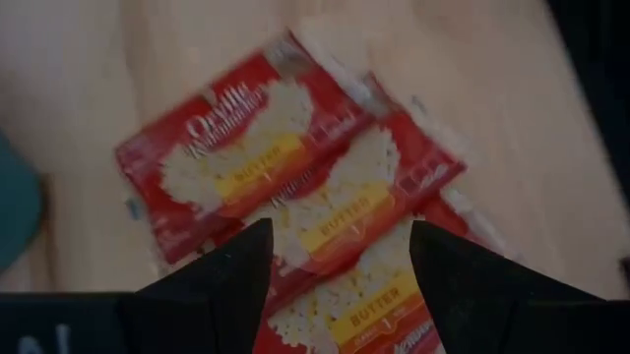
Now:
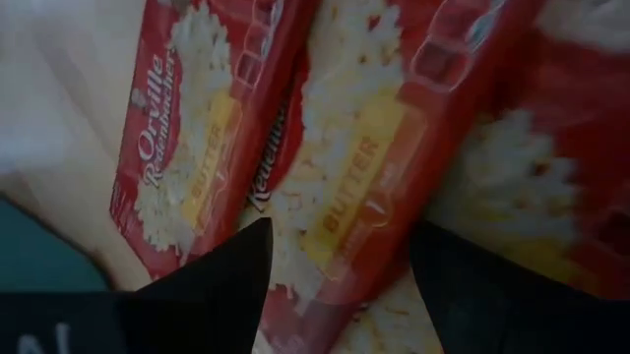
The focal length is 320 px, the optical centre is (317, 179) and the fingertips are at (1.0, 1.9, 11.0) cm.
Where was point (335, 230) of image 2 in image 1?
[327, 234]
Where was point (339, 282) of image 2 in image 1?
[319, 262]
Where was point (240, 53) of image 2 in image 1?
[317, 126]
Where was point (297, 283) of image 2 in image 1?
[289, 256]
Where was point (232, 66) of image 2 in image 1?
[309, 128]
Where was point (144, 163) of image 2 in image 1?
[189, 137]
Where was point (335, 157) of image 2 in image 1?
[341, 199]
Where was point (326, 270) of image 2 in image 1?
[312, 253]
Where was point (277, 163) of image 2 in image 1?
[300, 188]
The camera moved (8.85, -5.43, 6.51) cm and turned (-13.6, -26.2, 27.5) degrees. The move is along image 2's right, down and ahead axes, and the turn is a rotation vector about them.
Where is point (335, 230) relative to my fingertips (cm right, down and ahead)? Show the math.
Match in image 1: (327, 234)
Lens distortion: small
Corrected for the turn = (327, 234) rotated by (13.6, 26.2, -27.5) degrees = (490, 111)
Parallax in x = 490 - 335 = 155 px
Pixels from centre = 490 - 317 = 173 px
Depth = (focal length · move right - pixels from centre · move ahead) / parallax = (320 · 8.85 - 173 · 6.51) / 155 = (2832 - 1126.23) / 155 = 1705.77 / 155 = 11.0 cm
Right of the camera = (x - centre x) · depth / focal length = (335 - 317) · 11.0 / 320 = 0.6 cm
Down from the camera = (y - centre y) · depth / focal length = (230 - 179) · 11.0 / 320 = 1.8 cm
From the fingertips = (right, down, depth) - fingertips = (0.6, 1.8, 11.0) - (1.0, 1.9, 11.0) = (-0.4, -0.1, 0.0) cm
Would the fingertips close on that exact spot? yes
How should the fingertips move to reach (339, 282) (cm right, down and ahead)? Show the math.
Match in image 1: (319, 262)
Lens distortion: small
Corrected for the turn = (319, 262) rotated by (13.6, 26.2, -27.5) degrees = (494, 143)
Parallax in x = 494 - 339 = 155 px
Pixels from centre = 494 - 317 = 177 px
Depth = (focal length · move right - pixels from centre · move ahead) / parallax = (320 · 8.85 - 177 · 6.51) / 155 = (2832 - 1152.27) / 155 = 1679.73 / 155 = 10.8 cm
Right of the camera = (x - centre x) · depth / focal length = (339 - 317) · 10.8 / 320 = 0.7 cm
Down from the camera = (y - centre y) · depth / focal length = (282 - 179) · 10.8 / 320 = 3.5 cm
From the fingertips = (right, down, depth) - fingertips = (0.7, 3.5, 10.8) - (1.0, 1.9, 11.0) = (-0.3, 1.6, -0.2) cm
Would the fingertips close on that exact spot? maybe
